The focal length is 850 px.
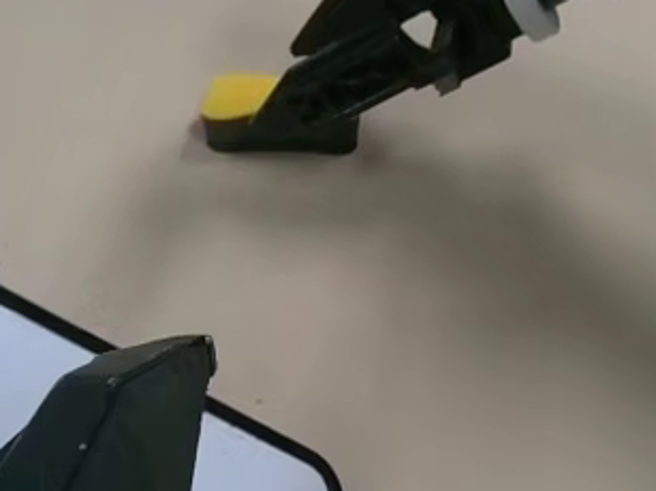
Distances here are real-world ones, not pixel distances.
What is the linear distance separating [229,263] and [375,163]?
82 millimetres

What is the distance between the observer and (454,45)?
320 millimetres

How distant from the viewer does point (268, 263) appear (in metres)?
0.316

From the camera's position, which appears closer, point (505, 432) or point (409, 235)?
point (505, 432)

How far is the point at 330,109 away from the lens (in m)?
0.349

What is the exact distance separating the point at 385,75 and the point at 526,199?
75 millimetres

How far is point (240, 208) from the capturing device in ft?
1.129

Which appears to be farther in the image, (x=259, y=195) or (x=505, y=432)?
(x=259, y=195)

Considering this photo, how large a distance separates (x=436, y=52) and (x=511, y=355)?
0.122 meters

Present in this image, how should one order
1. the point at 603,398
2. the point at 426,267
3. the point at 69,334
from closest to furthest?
the point at 69,334 < the point at 603,398 < the point at 426,267

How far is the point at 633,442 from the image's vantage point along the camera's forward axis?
0.794ft

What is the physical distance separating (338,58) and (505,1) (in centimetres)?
7.0

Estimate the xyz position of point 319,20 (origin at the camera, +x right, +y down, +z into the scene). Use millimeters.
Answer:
(-3, -90, 345)

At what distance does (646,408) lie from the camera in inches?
9.93

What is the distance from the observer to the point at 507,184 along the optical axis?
1.138ft

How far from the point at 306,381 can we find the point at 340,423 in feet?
0.070

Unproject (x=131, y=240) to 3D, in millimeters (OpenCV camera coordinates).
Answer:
(-74, -2, 332)

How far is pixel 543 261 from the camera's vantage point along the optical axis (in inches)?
12.17

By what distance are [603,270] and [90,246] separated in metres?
0.193

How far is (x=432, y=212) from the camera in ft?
1.092

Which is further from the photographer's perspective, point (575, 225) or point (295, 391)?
point (575, 225)

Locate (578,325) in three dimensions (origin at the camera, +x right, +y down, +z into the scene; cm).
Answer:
(8.6, 2.8, 28.3)

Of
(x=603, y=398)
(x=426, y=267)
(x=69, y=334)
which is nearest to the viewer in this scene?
(x=69, y=334)
